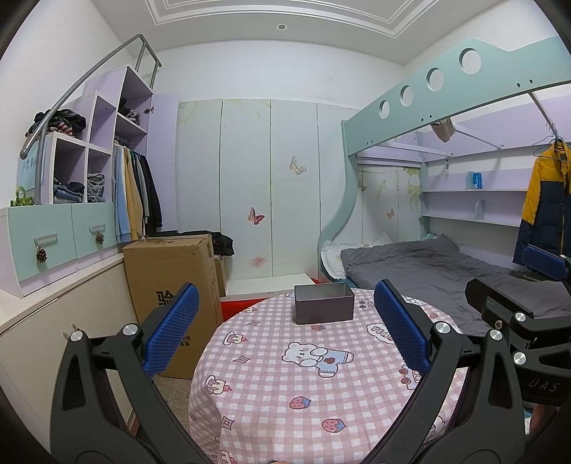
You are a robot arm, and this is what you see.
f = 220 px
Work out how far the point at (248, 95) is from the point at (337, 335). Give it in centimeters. 179.7 centimeters
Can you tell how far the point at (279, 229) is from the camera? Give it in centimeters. 172.1 centimeters
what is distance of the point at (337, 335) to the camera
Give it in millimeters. 425 millimeters
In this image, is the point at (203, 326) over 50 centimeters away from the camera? Yes
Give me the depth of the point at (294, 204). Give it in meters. 1.727 meters
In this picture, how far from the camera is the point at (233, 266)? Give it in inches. 65.7 inches
